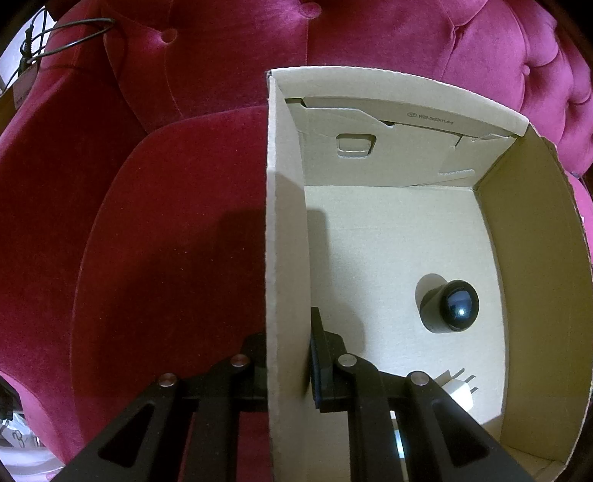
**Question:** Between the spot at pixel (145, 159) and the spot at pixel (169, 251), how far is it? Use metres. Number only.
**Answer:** 0.163

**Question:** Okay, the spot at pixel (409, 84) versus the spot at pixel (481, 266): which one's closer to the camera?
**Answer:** spot at pixel (409, 84)

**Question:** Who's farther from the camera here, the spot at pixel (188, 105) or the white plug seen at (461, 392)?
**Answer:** spot at pixel (188, 105)

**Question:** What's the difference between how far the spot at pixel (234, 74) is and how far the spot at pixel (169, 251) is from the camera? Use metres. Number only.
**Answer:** 0.051

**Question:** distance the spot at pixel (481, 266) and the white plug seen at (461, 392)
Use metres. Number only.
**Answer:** 0.120

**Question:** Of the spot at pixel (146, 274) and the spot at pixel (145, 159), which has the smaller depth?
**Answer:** spot at pixel (146, 274)

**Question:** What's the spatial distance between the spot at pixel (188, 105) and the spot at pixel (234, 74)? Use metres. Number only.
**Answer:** 0.086

